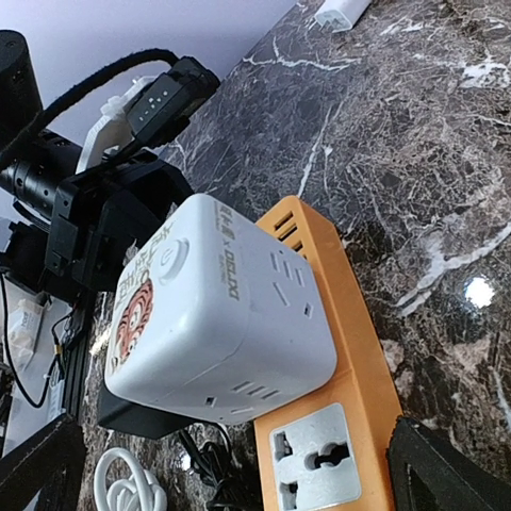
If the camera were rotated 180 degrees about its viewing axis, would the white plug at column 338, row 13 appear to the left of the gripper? Yes.
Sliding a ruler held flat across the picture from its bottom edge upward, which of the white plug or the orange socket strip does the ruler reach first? The orange socket strip.
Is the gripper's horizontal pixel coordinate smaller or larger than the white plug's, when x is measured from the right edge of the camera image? Larger.
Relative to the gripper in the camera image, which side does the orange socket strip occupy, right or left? Right.
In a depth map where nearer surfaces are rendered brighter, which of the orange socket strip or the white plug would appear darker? The white plug.
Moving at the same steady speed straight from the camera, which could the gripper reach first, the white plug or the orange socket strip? The orange socket strip.
